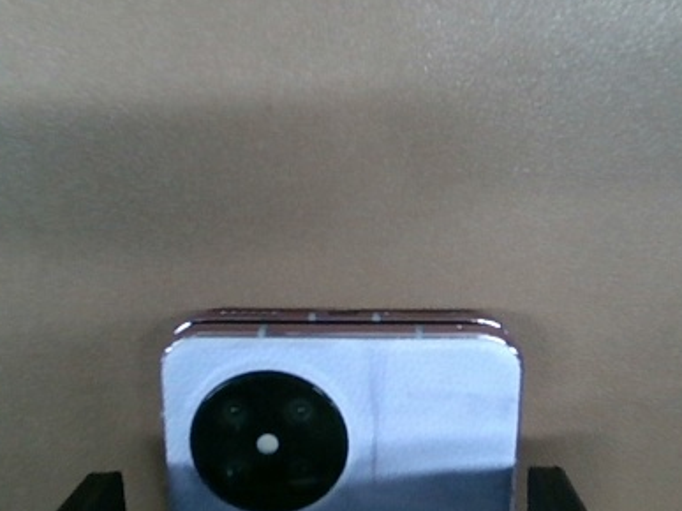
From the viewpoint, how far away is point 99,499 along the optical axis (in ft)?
0.46

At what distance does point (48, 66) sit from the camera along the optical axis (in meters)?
0.14

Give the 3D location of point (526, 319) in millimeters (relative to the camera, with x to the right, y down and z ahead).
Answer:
(41, 14, 150)

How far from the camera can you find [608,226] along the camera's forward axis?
0.14m

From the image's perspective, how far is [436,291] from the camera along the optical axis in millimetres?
149

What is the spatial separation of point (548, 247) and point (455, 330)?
0.093ft

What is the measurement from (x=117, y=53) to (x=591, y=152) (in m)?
0.10

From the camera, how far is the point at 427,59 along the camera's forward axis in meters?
0.14

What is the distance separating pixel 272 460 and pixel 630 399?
82 mm

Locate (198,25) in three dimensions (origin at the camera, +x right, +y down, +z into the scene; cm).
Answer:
(-2.9, -4.6, 13.7)

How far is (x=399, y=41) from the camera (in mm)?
137

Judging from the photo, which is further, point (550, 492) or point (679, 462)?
point (679, 462)

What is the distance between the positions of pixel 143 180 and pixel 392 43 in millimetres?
59

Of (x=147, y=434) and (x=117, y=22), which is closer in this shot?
(x=117, y=22)

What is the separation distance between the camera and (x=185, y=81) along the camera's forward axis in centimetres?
13.9

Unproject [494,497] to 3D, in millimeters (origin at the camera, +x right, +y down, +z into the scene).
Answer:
(32, 51, 143)

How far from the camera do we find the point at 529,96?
138 mm

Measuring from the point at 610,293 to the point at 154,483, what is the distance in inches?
4.42

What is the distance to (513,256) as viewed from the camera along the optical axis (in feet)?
0.48

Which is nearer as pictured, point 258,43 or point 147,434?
point 258,43

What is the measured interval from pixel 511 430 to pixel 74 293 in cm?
9.7
